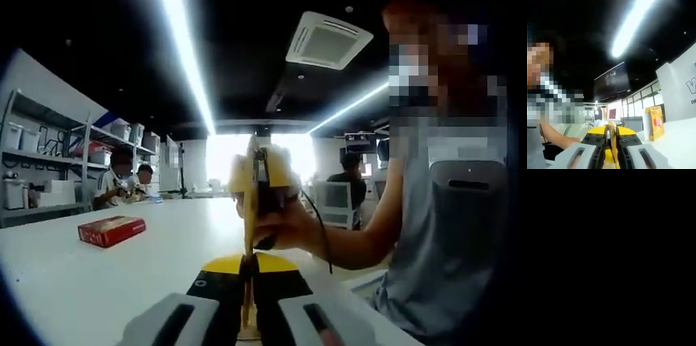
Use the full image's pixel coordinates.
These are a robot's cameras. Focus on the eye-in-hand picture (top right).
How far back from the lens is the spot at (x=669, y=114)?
Depth: 1.77m.
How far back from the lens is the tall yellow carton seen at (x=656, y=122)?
Depth: 0.39m.
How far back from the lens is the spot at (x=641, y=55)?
Depth: 2.23m.
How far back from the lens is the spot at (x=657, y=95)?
Depth: 3.04m.
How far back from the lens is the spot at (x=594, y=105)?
Depth: 4.77m.
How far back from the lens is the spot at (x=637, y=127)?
Depth: 3.09m.
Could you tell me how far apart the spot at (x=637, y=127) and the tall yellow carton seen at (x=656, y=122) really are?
I get 3.44m.
